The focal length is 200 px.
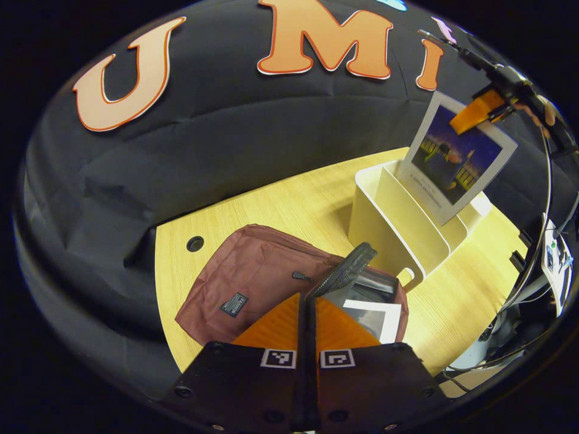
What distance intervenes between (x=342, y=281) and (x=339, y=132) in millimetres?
519

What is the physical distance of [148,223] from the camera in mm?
521

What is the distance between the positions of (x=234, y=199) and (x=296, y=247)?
35.1 centimetres

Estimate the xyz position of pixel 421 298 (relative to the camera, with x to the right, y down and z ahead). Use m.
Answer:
(0.286, 0.201, 0.314)

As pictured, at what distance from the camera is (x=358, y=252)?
0.17 metres

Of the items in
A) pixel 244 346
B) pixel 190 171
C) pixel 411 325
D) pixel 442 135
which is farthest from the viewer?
pixel 190 171

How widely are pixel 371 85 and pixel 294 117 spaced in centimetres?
25.8

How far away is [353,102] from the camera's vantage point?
42.9cm

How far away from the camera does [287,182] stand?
64.2 centimetres

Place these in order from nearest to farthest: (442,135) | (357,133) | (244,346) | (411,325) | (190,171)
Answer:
(244,346) < (442,135) < (411,325) < (190,171) < (357,133)

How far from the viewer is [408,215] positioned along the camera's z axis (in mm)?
337

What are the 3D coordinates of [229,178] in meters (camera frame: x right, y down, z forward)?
(-0.171, -0.126, 0.521)

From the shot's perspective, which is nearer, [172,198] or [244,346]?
[244,346]

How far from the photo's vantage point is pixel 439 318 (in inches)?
10.52

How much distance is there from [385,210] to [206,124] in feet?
1.50

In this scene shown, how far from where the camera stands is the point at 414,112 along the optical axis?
20.88 inches

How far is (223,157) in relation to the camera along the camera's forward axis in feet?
1.47

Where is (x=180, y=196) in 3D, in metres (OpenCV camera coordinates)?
(-0.319, -0.070, 0.495)

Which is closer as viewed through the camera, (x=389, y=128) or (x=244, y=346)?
(x=244, y=346)

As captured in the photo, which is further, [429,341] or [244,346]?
[429,341]

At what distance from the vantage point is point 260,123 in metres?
0.41

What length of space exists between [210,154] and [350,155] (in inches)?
19.15

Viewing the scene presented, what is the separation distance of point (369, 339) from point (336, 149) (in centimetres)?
62.2
